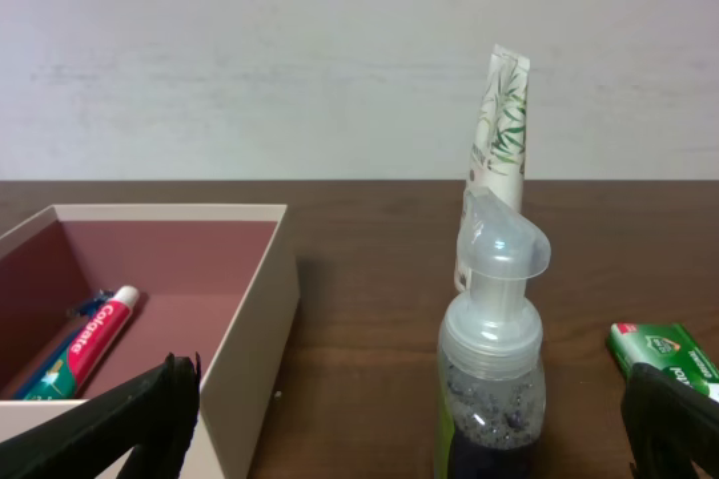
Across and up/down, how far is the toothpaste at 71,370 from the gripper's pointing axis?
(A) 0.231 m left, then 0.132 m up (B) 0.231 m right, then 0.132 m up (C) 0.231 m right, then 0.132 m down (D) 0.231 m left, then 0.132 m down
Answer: (D) 0.231 m left, then 0.132 m down
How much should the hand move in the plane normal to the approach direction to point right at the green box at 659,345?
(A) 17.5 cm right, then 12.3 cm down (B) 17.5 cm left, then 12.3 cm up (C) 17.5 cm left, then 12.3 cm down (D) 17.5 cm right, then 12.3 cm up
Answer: (A) 17.5 cm right, then 12.3 cm down
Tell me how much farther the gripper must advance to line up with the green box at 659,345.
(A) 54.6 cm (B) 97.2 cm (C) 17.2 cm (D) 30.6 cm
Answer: (C) 17.2 cm
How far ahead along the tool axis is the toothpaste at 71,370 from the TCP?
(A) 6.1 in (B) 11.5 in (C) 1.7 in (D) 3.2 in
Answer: (A) 6.1 in
